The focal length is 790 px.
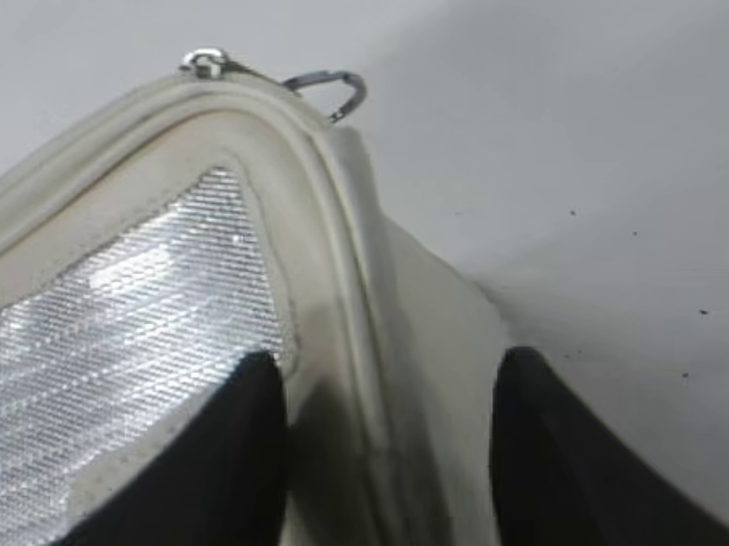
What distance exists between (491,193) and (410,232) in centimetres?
2.7

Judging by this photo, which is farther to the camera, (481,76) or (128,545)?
(481,76)

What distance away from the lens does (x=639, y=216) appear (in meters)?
0.212

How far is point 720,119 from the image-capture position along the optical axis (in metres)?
0.209

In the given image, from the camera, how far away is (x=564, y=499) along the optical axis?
0.082 meters

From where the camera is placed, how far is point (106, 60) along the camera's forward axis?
0.320 metres

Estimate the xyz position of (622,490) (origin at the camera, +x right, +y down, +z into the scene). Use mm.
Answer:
(26, 22, 81)

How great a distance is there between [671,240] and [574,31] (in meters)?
0.074

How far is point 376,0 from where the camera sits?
27.1cm

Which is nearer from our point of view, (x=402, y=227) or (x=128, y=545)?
(x=128, y=545)

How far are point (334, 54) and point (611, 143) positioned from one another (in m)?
0.103

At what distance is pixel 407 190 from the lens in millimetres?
245

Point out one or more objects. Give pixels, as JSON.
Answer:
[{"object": "ring", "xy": [328, 88]}]

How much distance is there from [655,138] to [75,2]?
24.6 centimetres

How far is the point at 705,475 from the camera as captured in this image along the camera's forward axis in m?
0.190

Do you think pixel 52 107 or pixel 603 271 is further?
pixel 52 107

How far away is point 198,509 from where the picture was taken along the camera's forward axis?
8.1 cm

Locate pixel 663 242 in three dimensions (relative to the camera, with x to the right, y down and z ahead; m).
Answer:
(0.079, -0.008, 0.207)
